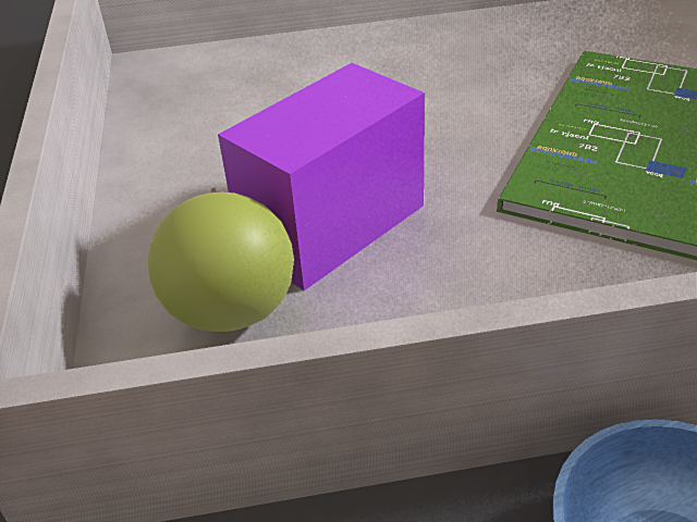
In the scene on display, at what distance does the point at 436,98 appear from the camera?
0.52m

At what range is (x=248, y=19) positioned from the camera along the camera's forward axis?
0.59 meters

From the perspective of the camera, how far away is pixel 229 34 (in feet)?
1.94

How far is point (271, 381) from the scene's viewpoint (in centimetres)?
26.1

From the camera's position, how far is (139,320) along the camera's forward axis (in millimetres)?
377

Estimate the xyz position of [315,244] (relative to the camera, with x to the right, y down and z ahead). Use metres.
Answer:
(-0.015, -0.008, 0.376)

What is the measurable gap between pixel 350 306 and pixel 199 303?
3.01 inches

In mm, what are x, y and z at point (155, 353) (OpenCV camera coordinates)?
(-86, 41, 361)

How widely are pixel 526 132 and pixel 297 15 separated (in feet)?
0.68

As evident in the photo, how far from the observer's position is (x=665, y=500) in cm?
29.0

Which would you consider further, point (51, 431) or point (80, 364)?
point (80, 364)

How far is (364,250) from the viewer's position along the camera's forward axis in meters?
0.41

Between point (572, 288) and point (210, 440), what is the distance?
18.9cm

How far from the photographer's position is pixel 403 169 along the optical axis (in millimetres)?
402

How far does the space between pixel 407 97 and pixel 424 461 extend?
0.17 meters

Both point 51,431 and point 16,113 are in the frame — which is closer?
point 51,431

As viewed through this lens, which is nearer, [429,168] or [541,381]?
[541,381]
